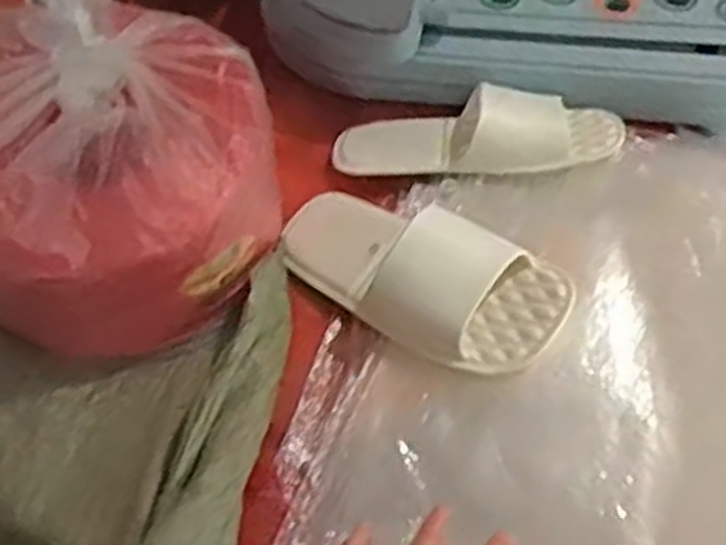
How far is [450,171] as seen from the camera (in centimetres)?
74.3

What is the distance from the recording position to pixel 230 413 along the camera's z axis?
624mm

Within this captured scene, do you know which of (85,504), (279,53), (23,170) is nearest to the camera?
(23,170)

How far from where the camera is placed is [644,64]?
78.9cm

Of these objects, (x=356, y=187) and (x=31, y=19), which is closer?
(x=31, y=19)

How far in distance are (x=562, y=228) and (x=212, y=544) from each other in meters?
0.341

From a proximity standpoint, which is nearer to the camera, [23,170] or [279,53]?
[23,170]

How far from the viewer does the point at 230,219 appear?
0.652 meters

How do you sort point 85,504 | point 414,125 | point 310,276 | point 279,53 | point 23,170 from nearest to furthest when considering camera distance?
1. point 23,170
2. point 85,504
3. point 310,276
4. point 414,125
5. point 279,53

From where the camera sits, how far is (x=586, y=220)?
0.692 m

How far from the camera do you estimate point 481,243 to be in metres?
0.632

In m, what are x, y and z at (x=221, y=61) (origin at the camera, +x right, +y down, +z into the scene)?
(-0.113, -0.168, 0.712)

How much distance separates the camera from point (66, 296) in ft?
2.085

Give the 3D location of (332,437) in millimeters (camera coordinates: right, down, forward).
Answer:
(-22, 116, 640)

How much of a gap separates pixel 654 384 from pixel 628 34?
0.354 m

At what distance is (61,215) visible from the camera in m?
0.584

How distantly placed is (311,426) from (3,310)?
0.243 metres

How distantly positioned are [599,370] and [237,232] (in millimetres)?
275

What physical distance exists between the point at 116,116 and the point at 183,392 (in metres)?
0.211

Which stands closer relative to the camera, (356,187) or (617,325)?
(617,325)

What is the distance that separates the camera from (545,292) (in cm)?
64.8

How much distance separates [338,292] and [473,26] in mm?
271

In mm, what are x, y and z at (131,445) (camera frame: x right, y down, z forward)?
(-168, 125, 659)
